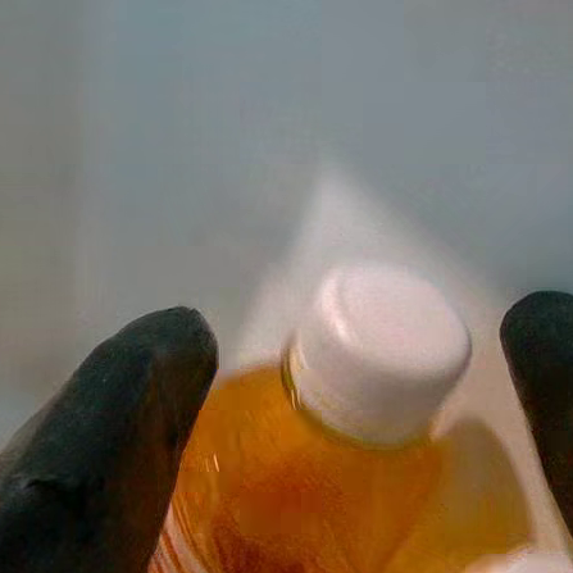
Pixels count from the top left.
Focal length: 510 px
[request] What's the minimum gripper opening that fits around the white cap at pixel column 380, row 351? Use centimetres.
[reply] About 2.8 centimetres
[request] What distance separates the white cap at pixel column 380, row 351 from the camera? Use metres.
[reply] About 0.081 metres
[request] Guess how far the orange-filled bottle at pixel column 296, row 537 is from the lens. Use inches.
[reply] About 3.4 inches
